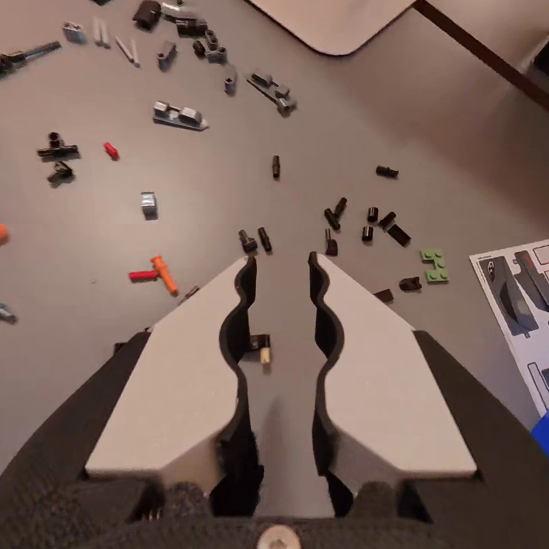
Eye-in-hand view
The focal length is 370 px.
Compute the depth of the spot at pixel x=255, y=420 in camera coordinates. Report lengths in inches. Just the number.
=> 8.0
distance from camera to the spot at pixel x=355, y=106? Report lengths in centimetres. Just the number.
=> 30.7
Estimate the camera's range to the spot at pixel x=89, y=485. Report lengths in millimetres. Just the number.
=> 59
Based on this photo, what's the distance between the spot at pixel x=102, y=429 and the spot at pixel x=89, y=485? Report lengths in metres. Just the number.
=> 0.011
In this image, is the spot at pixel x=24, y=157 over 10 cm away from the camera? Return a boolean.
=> True
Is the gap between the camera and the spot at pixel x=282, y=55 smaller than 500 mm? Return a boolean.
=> True
